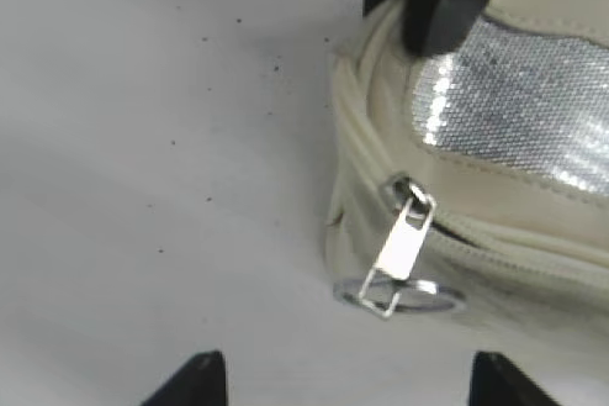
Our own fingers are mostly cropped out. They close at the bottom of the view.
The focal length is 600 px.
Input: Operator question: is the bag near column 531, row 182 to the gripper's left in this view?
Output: No.
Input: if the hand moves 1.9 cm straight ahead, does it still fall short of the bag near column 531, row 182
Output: Yes.
